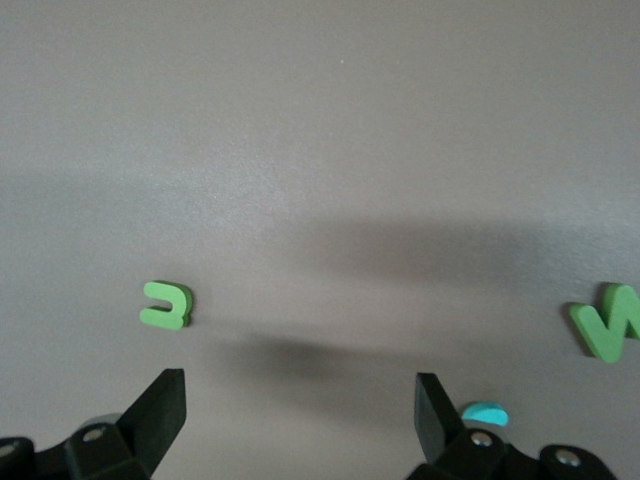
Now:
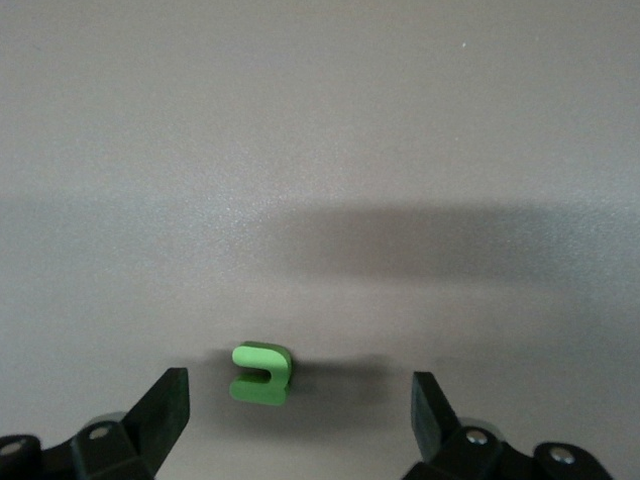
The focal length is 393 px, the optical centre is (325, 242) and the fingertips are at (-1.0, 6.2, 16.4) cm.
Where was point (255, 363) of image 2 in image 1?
[161, 296]
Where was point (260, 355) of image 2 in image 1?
[166, 289]
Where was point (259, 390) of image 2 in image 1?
[162, 316]
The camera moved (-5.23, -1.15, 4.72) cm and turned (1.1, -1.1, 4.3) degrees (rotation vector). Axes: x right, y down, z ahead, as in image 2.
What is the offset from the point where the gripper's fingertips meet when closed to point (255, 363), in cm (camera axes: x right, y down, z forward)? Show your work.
Match in image 1: (161, 296)
Lens distortion: small
Without the rotation = (161, 296) rotated by (-1.1, 1.1, -4.3) degrees = (174, 315)
Parallax in x = 174 - 255 = -81 px
Pixels from centre = 174 - 325 = -151 px
Depth = (focal length · move right - pixels from centre · move ahead) / parallax = (393 · (-5.23) - (-151) · 4.72) / (-81) = (-2055.39 - (-712.72)) / (-81) = -1342.67 / (-81) = 16.6 cm
Right of the camera = (x - centre x) · depth / focal length = (255 - 325) · 16.6 / 393 = -3.0 cm
Down from the camera = (y - centre y) · depth / focal length = (363 - 242) · 16.6 / 393 = 5.1 cm
From the fingertips = (right, down, depth) - fingertips = (-3.0, 5.1, 16.6) - (-1.0, 6.2, 16.4) = (-2.0, -1.1, 0.2) cm
Between the fingers? maybe
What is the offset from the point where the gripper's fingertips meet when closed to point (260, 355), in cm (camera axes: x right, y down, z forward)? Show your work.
Match in image 1: (166, 289)
Lens distortion: small
Without the rotation = (166, 289) rotated by (-1.1, 1.1, -4.3) degrees = (179, 308)
Parallax in x = 179 - 260 = -81 px
Pixels from centre = 179 - 325 = -146 px
Depth = (focal length · move right - pixels from centre · move ahead) / parallax = (393 · (-5.23) - (-146) · 4.72) / (-81) = (-2055.39 - (-689.12)) / (-81) = -1366.27 / (-81) = 16.9 cm
Right of the camera = (x - centre x) · depth / focal length = (260 - 325) · 16.9 / 393 = -2.8 cm
Down from the camera = (y - centre y) · depth / focal length = (355 - 242) · 16.9 / 393 = 4.9 cm
From the fingertips = (right, down, depth) - fingertips = (-2.8, 4.9, 16.9) - (-1.0, 6.2, 16.4) = (-1.8, -1.3, 0.5) cm
Between the fingers? maybe
